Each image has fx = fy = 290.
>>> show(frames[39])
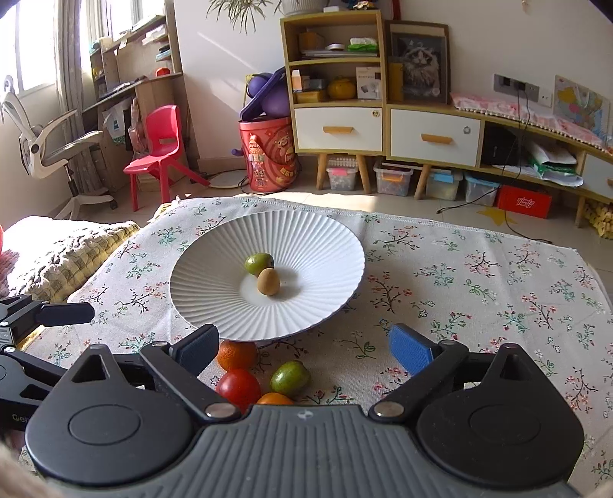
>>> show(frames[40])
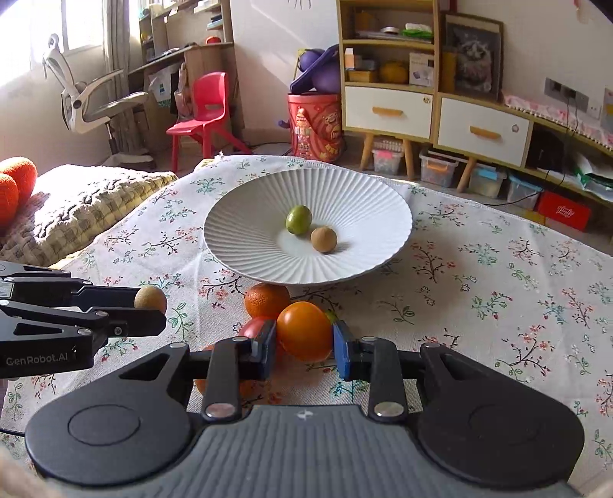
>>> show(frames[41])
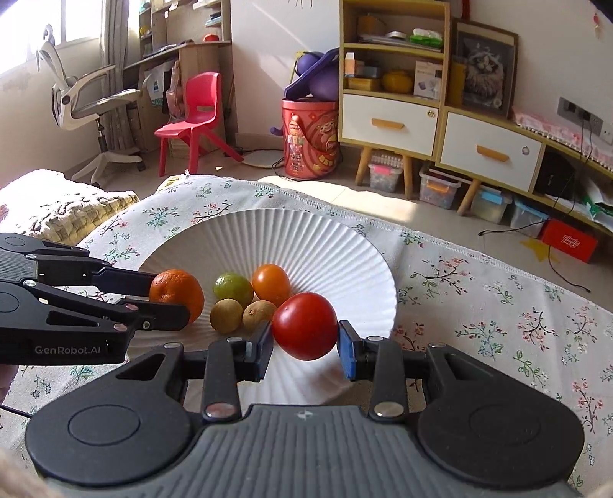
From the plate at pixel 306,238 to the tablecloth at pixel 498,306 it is 20.6 centimetres.
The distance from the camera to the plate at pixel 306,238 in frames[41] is 26.6 centimetres.
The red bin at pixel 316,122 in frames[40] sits 115.4 centimetres from the camera.
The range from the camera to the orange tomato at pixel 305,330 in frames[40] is 13.7 centimetres.
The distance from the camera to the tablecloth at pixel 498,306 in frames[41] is 23.6 centimetres.
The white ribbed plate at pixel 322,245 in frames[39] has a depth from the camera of 33.3 centimetres.
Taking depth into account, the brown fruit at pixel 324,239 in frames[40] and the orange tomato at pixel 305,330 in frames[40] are 14.8 centimetres apart.
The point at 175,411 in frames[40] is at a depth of 5.2 centimetres.
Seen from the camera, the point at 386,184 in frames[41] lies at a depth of 109.7 centimetres.
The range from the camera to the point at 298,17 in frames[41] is 100.4 centimetres.
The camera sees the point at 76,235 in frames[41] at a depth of 32.5 centimetres.
